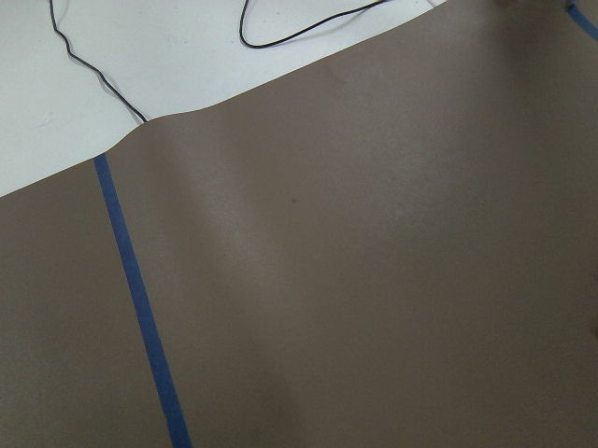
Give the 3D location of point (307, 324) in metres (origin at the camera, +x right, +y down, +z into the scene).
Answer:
(0.005, 0.059, 0.264)

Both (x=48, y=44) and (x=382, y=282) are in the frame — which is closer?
(x=382, y=282)

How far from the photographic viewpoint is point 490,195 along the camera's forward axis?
0.951 feet

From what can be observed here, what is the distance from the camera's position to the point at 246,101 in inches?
14.07

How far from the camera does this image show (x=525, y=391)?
232mm

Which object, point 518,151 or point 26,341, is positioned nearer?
point 26,341

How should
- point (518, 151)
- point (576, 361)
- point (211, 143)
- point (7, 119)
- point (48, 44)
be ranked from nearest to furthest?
point (576, 361) → point (518, 151) → point (211, 143) → point (7, 119) → point (48, 44)

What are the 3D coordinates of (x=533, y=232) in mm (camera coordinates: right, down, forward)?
(148, 4, 274)

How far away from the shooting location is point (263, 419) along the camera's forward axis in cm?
24.2

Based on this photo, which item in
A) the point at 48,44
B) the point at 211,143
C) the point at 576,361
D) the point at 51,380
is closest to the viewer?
the point at 576,361

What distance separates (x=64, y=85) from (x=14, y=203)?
0.28m

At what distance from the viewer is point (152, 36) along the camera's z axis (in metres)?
0.58

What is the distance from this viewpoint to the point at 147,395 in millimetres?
256

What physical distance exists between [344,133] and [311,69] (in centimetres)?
7.5

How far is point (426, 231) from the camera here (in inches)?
11.15

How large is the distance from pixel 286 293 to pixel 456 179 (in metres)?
0.14

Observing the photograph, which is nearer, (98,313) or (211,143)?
(98,313)

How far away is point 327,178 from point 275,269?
3.04 inches

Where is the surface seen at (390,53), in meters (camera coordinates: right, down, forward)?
(0.075, -0.144, 0.362)

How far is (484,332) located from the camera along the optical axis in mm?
249

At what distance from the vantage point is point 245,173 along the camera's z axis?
323mm

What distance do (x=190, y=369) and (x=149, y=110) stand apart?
1.168 ft

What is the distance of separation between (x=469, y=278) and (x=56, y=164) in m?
0.45
